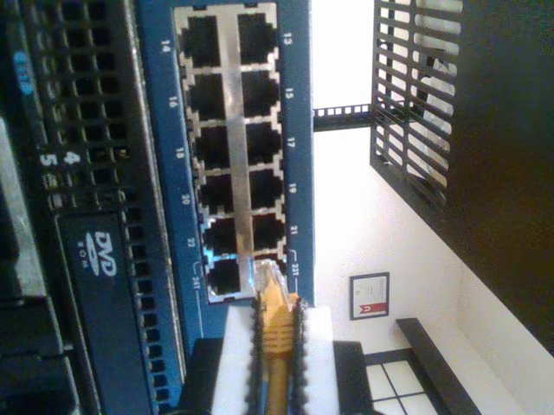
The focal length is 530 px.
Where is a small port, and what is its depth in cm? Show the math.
Pixel: (260, 91)
Endpoints: (259, 71), (262, 115)
Size in the image = sqrt((262 - 259)^2 + (115 - 71)^2) = 44 px
Actual size: about 1.2 cm
Depth = focal length * actual size / size in the image = 530 * 1.2 / 44 = 14.5 cm
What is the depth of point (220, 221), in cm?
15.7
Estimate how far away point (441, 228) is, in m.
0.432
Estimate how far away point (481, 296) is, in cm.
388.7
